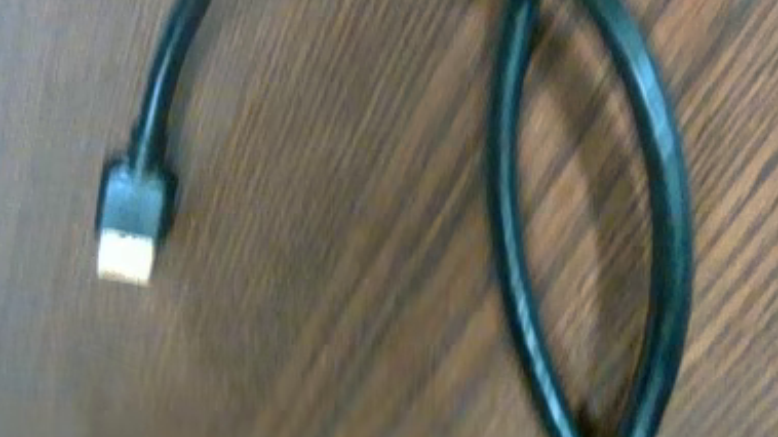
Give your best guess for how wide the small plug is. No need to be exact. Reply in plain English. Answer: Around 17 millimeters across.
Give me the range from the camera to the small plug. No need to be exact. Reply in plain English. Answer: Roughly 154 millimeters.
